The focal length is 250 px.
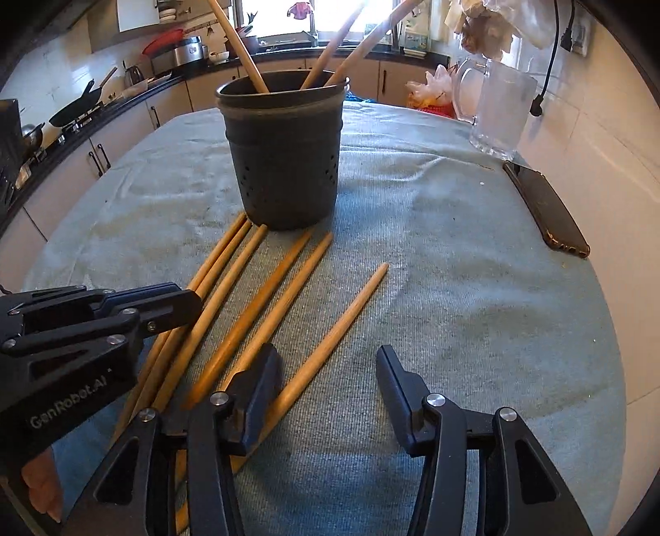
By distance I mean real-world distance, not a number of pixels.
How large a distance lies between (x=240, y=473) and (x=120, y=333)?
8.4 cm

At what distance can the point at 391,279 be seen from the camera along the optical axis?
0.15 meters

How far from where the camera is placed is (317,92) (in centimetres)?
9.9

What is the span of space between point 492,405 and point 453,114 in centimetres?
118.4

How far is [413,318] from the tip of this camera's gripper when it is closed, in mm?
54

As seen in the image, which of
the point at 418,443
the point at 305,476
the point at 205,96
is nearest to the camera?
the point at 418,443

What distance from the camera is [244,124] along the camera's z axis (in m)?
0.11

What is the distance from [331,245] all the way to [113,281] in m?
0.18

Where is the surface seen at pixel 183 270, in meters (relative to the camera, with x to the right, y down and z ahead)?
(-0.100, -0.011, 0.159)

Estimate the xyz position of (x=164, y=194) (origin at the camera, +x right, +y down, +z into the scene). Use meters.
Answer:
(-0.169, -0.095, 0.216)

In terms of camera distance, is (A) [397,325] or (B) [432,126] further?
(B) [432,126]

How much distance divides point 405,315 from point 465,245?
8.4 cm

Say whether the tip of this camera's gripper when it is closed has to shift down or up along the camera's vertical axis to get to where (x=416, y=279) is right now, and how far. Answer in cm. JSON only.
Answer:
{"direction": "up", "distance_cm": 4.0}

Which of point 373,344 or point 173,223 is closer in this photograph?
point 373,344

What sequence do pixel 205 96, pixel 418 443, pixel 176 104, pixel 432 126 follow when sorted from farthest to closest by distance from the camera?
pixel 205 96 → pixel 176 104 → pixel 432 126 → pixel 418 443

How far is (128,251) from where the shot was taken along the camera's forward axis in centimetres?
17.2

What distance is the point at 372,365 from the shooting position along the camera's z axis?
0.409ft

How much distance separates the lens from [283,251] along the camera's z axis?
0.551ft

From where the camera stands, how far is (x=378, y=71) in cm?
89.5

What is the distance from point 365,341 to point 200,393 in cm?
9.2

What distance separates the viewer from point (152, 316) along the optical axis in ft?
0.33

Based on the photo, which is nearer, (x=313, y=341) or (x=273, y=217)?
(x=313, y=341)

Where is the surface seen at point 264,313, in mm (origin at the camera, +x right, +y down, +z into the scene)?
(-35, 16, 141)

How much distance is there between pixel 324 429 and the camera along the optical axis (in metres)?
0.11

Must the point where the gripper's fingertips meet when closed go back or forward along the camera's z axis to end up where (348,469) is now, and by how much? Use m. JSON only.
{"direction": "back", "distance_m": 0.035}

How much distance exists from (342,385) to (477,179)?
0.26 meters

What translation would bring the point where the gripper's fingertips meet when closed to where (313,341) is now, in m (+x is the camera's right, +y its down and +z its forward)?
(-0.007, -0.007, 0.004)
